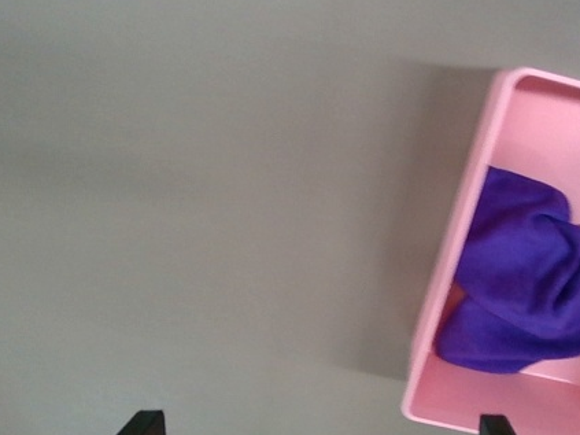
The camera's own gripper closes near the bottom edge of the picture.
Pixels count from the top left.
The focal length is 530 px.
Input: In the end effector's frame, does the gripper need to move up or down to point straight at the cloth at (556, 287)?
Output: Shift down.
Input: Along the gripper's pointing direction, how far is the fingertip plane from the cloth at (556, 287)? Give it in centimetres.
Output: Approximately 33.0 centimetres.
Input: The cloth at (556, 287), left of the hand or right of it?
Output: Right for the cloth at (556, 287).
